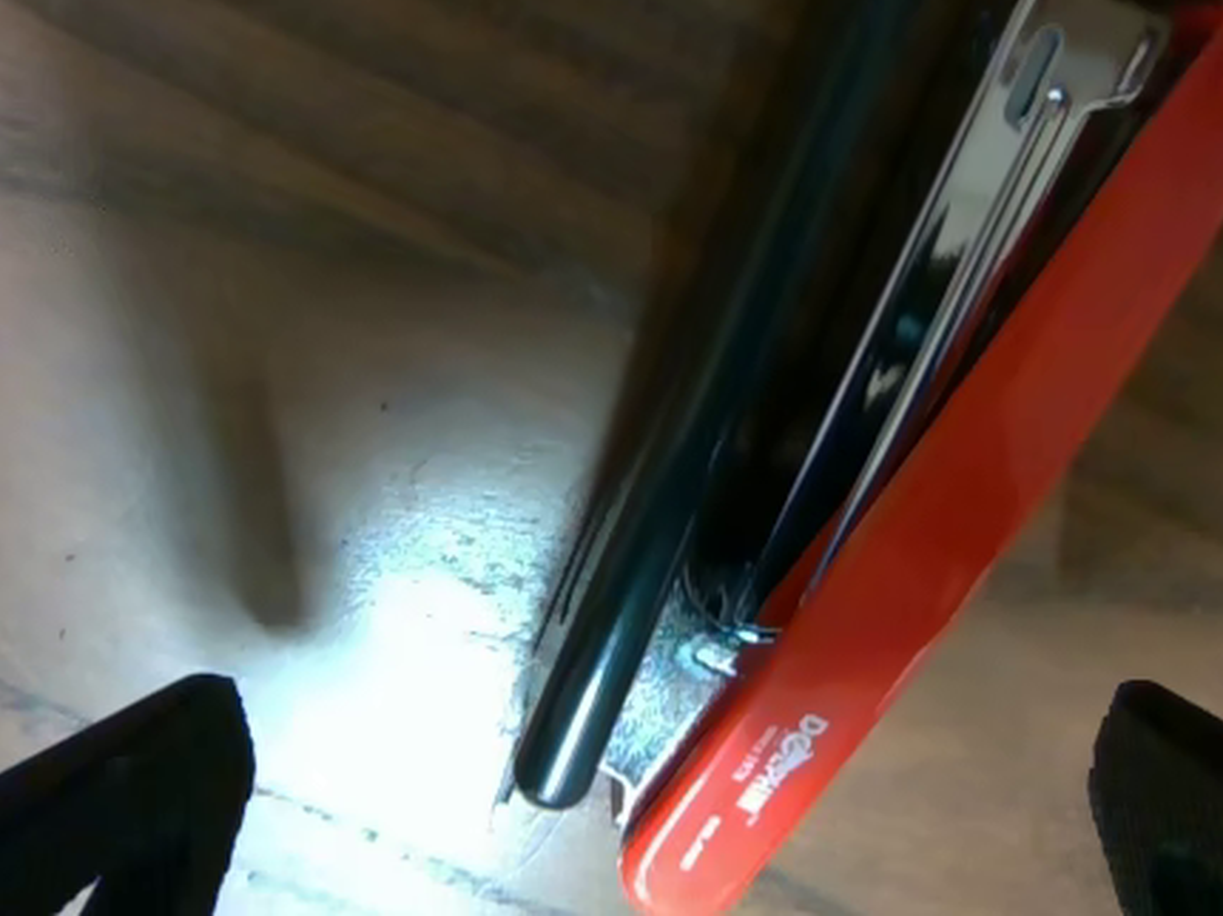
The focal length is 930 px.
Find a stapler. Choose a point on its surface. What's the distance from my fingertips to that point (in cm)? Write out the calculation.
Where the fingertips would meet: pixel (654, 732), depth ≈ 9.5 cm
Stapler: pixel (857, 450), depth ≈ 8.7 cm
Ahead = object depth - fingertip depth = 8.7 - 9.5 = -0.8 cm
Right of the fingertips ≈ 1.9 cm
Down from the fingertips ≈ -2.9 cm
Total distance = √(ahead² + right² + down²) = √((-0.8)² + 1.9² + (-2.9)²) = 3.6 cm
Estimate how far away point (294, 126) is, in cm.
8.8
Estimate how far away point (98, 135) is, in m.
0.09
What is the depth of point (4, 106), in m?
0.09
